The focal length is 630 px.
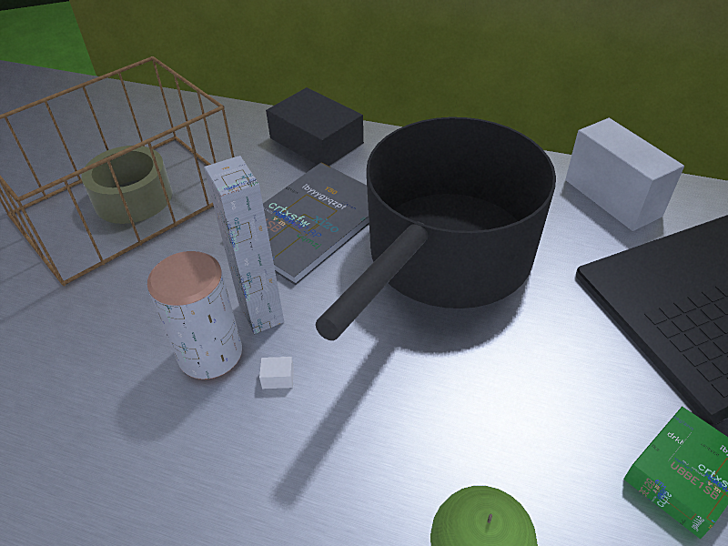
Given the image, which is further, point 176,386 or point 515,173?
point 515,173

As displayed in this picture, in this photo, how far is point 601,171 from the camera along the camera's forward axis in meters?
0.771

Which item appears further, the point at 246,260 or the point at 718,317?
the point at 718,317

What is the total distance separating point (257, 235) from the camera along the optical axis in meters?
0.579

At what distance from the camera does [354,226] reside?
76.2cm

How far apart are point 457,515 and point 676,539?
0.197 metres

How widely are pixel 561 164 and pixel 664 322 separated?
291mm

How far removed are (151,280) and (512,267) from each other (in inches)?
14.18

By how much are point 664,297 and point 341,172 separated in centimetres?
43.0

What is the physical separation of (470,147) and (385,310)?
231mm

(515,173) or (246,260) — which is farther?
(515,173)

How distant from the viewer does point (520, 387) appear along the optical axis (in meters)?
0.617

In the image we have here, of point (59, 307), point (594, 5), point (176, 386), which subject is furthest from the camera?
point (594, 5)

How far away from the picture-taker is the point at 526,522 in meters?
0.463

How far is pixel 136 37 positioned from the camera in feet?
4.216

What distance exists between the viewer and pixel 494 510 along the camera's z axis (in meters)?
0.460

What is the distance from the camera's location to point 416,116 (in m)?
1.203

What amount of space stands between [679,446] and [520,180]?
33.9 centimetres

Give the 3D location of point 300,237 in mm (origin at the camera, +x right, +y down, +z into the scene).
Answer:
(-75, -43, 751)

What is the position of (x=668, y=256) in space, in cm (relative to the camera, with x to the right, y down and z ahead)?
(34.7, -1.9, 71.8)

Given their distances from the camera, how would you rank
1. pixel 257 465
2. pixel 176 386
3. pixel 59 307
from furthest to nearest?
pixel 59 307 → pixel 176 386 → pixel 257 465

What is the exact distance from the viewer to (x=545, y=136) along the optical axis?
3.762 ft

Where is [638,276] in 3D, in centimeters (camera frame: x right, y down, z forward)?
(30.4, 0.4, 69.8)
